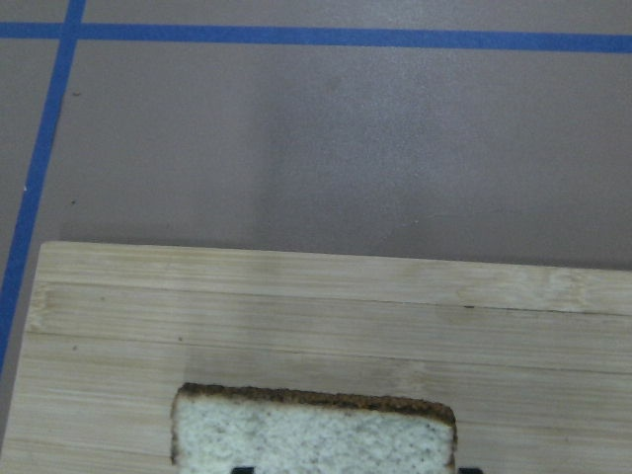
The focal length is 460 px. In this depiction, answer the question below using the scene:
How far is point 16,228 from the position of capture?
0.752 ft

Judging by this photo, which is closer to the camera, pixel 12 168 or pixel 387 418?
pixel 387 418

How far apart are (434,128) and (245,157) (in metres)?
0.09

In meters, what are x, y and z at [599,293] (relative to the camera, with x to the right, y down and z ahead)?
(0.114, 0.023, 0.183)

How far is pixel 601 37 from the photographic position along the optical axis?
0.23 m

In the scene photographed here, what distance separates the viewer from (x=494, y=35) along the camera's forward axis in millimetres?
230

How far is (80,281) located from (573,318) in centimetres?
20.8

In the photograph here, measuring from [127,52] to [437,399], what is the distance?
0.23m

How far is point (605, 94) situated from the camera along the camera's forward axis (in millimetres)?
220

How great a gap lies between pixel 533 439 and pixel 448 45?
0.18 meters

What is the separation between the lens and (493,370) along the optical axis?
18.0cm

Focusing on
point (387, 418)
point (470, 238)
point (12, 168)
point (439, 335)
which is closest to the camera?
point (387, 418)

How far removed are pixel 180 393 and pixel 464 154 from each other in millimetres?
166

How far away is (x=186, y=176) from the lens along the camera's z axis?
227 mm

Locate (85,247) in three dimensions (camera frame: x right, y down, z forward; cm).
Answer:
(-10.4, 0.5, 20.5)

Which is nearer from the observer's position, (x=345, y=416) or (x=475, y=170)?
(x=345, y=416)

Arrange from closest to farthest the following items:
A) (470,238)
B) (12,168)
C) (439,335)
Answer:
1. (439,335)
2. (470,238)
3. (12,168)

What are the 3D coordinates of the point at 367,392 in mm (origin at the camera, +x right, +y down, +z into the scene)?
(21, 63, 182)

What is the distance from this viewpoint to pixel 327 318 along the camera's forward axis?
0.623ft

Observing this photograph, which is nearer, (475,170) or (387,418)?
(387,418)

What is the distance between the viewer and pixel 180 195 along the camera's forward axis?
0.23 metres

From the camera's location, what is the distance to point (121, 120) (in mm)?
237

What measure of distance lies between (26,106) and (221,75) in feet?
0.35
